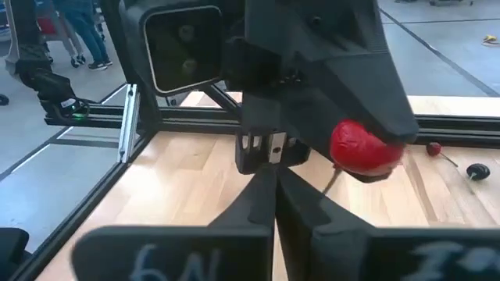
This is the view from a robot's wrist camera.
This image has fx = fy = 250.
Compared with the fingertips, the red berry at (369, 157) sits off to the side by 2.8 centimetres right.
